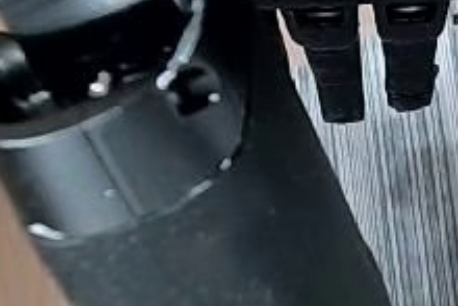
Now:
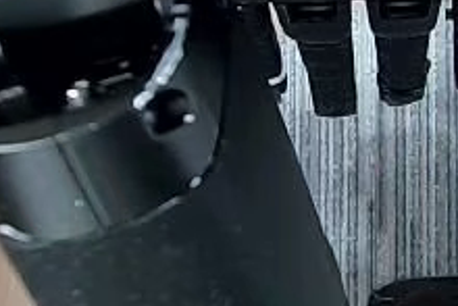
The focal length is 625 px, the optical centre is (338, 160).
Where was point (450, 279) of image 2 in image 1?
out of view
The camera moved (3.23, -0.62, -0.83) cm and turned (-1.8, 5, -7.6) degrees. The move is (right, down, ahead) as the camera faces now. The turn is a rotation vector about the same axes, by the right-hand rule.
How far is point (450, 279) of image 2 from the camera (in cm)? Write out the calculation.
Match in image 1: out of view, so can't triangulate
Depth by eye ≈ 57.9 cm
